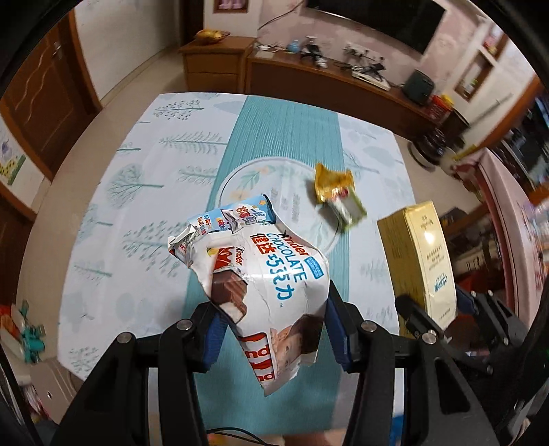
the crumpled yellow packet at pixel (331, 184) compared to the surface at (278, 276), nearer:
the surface at (278, 276)
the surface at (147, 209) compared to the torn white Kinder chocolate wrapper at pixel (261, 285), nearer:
the torn white Kinder chocolate wrapper at pixel (261, 285)
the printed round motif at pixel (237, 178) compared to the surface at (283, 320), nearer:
the surface at (283, 320)
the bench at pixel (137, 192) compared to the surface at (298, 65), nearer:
the bench at pixel (137, 192)
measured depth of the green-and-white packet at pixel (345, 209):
30.6 centimetres
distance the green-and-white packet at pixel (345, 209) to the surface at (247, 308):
26.9 centimetres
